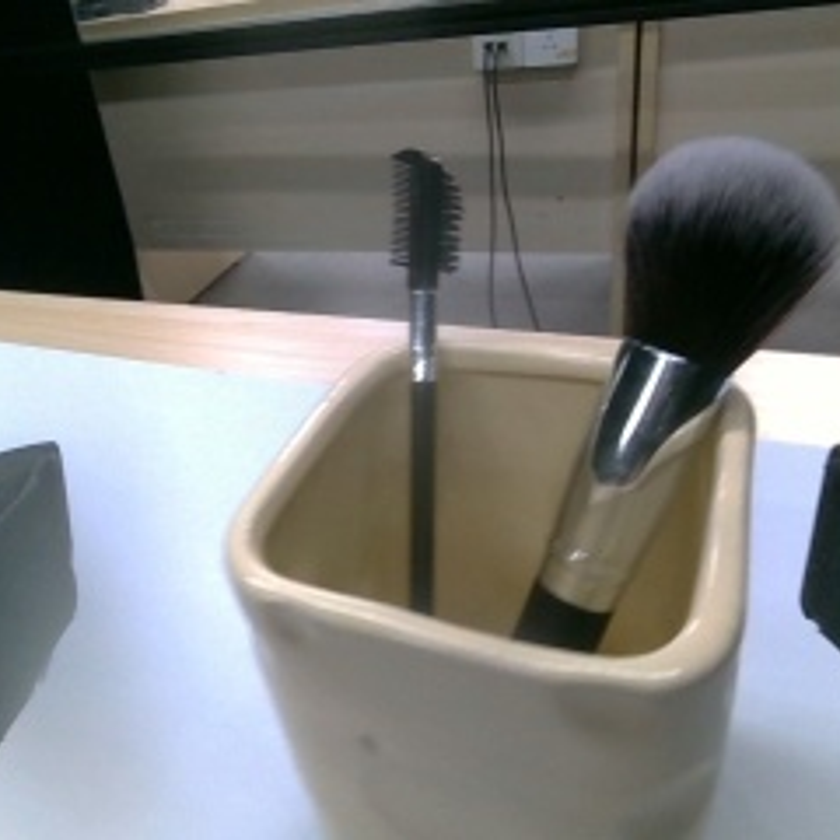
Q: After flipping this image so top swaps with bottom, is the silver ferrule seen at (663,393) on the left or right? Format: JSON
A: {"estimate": "right"}
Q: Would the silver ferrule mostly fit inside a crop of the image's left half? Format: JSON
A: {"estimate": "no"}
